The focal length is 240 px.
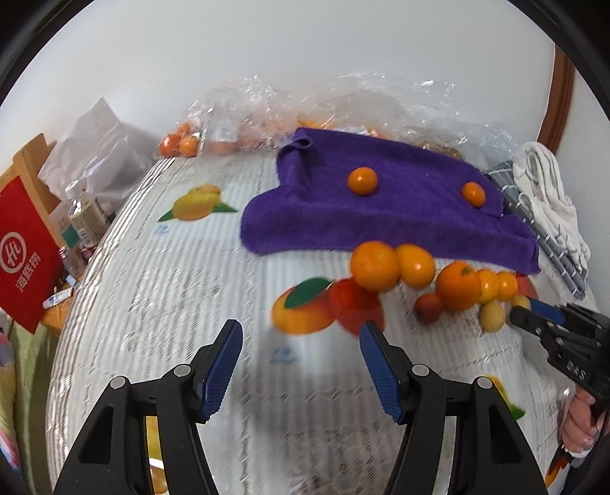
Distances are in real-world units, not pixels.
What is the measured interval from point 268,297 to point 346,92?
0.369 metres

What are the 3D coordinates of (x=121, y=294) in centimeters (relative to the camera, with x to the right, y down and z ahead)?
(-15.3, 2.6, 15.4)

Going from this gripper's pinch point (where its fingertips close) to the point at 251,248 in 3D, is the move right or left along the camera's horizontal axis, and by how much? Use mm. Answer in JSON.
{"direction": "left", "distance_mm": 41}

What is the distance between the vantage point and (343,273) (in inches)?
7.36

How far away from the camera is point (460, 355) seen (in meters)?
0.143

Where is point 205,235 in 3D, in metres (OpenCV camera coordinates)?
(-0.089, -0.027, 0.204)

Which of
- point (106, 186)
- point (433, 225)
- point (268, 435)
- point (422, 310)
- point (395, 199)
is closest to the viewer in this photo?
point (268, 435)

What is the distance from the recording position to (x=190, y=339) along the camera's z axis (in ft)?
0.464

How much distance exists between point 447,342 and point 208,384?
0.554ft

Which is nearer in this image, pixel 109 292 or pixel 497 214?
pixel 109 292

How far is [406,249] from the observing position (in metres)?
0.177

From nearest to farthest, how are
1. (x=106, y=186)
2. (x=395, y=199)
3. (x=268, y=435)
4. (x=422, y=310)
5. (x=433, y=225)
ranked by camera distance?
1. (x=268, y=435)
2. (x=422, y=310)
3. (x=433, y=225)
4. (x=395, y=199)
5. (x=106, y=186)

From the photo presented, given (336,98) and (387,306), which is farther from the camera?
(336,98)

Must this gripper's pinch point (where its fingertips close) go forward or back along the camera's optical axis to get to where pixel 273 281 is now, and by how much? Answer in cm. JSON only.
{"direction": "forward", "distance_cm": 4.7}

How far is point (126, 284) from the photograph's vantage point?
0.528 ft

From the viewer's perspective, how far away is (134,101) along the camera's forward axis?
0.312 metres

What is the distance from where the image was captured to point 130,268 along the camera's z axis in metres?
0.172

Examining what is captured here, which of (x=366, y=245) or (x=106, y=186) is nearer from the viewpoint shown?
(x=366, y=245)

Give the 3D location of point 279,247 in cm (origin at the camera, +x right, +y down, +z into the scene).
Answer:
(-1.8, -1.4, 19.1)

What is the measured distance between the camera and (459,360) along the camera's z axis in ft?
0.459

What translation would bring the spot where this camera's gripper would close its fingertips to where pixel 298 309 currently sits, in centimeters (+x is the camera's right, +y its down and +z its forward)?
(-0.2, -0.3, 3.3)

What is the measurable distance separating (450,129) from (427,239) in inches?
11.46

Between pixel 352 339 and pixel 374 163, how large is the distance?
271mm

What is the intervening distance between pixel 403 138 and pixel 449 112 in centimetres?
13.1

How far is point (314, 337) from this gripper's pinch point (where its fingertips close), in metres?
0.026

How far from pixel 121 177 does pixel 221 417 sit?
1.472 ft

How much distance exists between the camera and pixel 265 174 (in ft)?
0.903
